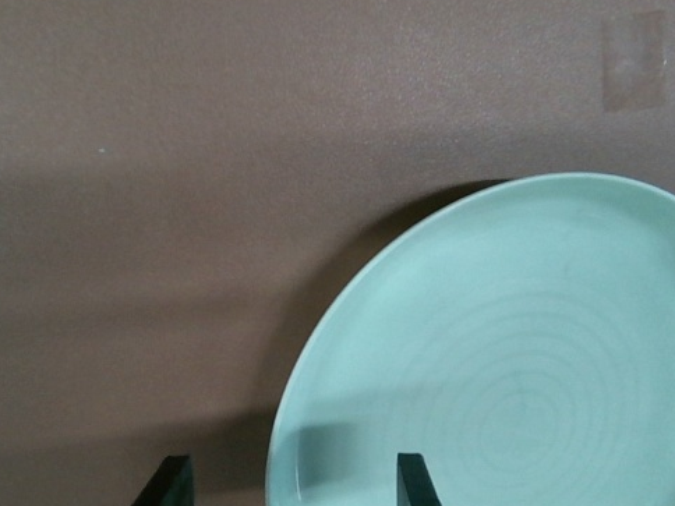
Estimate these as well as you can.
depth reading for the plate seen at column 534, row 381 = 19.1cm
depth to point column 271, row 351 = 16.9cm
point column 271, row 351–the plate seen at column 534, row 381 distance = 9.5cm
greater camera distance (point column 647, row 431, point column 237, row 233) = point column 647, row 431
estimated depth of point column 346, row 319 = 16.8cm
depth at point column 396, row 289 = 17.2cm
